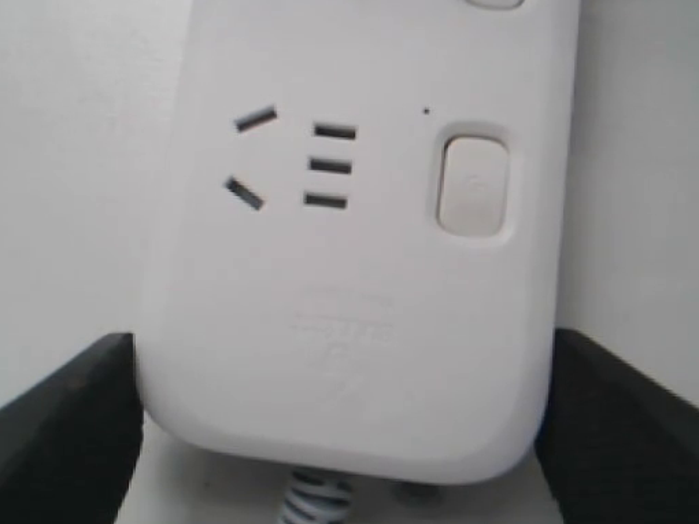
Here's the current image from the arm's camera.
Q: Camera-to-spot at pixel (651, 505) range, in inches?
A: Around 2.6 in
Q: depth check: the spot at pixel (618, 388) vs the spot at pixel (553, 7), which is farther
A: The spot at pixel (553, 7)
Q: how far away is the spot at pixel (446, 318) from the camera in this shot
Report lengths in inches.
A: Around 4.2 in
Q: How far would I have to move to get from the spot at pixel (553, 7) to the spot at pixel (651, 505) in a straight line, in inches?
A: Around 3.2 in
Q: Which one is more distant from the lens: the spot at pixel (462, 218) or the spot at pixel (19, 447)?
A: The spot at pixel (462, 218)
Q: how far away is the spot at pixel (291, 427) from the camera in this shot
Report lengths in inches.
A: Around 4.1 in
Q: Roughly how far is the spot at pixel (19, 447) from the spot at pixel (291, 427) in the actual scene, in inches?
A: Around 1.5 in
